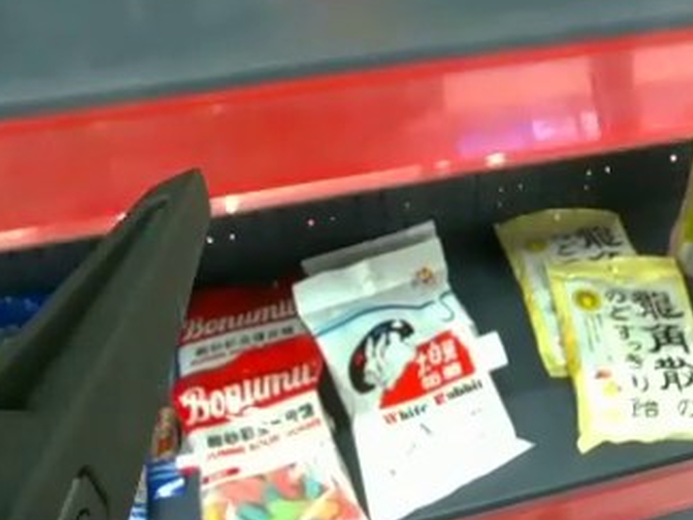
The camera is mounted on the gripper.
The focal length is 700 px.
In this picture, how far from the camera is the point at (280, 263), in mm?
720 mm

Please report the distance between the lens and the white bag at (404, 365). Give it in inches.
23.3 in

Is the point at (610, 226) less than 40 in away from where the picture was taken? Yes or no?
yes

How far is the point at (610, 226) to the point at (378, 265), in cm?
26.0 cm

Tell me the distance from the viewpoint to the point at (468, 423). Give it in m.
0.573 m

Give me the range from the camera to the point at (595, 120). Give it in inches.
9.6 in

